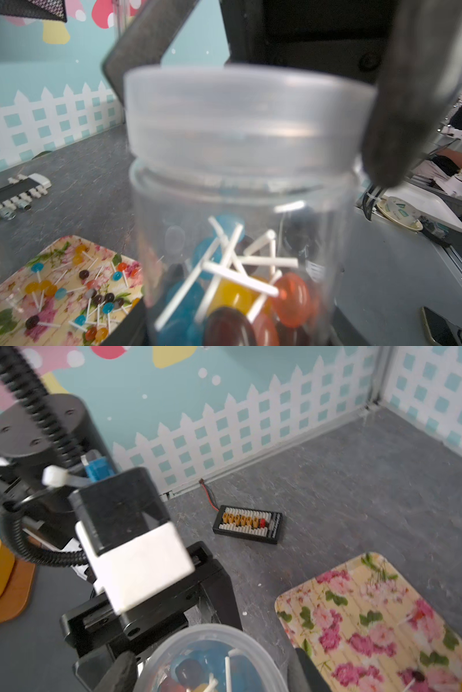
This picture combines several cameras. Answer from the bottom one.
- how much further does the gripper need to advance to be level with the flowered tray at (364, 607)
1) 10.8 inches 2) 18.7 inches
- 1)
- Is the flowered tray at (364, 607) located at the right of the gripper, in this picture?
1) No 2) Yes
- 2)
